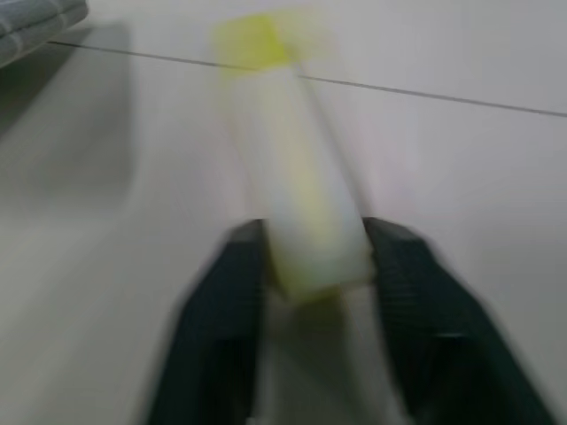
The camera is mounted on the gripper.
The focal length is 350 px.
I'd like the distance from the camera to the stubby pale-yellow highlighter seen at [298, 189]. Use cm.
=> about 9 cm
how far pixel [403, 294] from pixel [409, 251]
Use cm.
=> about 1 cm
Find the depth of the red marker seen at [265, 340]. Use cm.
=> can't see any red marker
